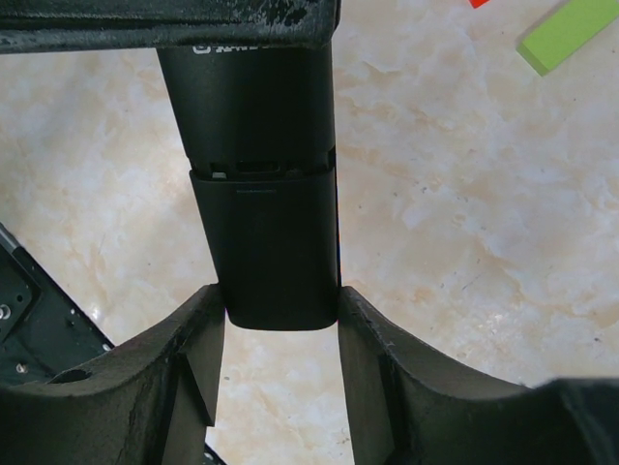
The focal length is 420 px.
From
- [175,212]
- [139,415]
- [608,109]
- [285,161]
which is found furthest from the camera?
[175,212]

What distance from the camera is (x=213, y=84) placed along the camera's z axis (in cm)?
9.4

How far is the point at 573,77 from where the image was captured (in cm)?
27.0

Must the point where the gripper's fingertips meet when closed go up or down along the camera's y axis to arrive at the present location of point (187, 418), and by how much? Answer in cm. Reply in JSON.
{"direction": "down", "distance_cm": 1.9}

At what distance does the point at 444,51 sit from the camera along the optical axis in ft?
0.935

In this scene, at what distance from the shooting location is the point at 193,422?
0.316 feet

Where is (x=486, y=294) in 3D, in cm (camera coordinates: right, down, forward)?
(11.9, 4.1, 28.6)

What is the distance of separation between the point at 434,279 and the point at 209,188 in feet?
0.709

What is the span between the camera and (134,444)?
60mm

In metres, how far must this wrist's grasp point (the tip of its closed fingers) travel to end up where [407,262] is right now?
0.168

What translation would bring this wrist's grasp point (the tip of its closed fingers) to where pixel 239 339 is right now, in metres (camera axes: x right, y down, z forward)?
(-0.045, 0.063, 0.178)

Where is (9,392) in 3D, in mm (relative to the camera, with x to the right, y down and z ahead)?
(-28, 15, 37)

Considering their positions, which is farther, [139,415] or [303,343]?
[303,343]

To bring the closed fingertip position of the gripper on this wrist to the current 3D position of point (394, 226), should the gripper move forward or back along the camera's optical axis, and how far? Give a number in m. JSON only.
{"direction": "forward", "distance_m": 0.149}

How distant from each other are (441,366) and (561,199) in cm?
24.2

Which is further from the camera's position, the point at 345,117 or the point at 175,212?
the point at 175,212

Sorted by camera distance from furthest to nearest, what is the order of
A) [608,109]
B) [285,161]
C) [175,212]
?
[175,212], [608,109], [285,161]

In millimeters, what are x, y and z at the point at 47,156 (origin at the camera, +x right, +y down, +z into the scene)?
(-232, -67, 358)

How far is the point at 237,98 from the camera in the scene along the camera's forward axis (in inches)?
3.78

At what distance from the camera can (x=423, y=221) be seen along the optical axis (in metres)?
0.293

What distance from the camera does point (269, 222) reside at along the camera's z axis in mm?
122

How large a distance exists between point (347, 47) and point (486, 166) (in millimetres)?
126

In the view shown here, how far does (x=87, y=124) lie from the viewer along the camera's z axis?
13.68 inches

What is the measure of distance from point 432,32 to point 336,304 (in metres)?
0.225

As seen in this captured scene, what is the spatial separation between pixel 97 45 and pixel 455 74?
0.261 m

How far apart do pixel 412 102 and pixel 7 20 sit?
10.20 inches
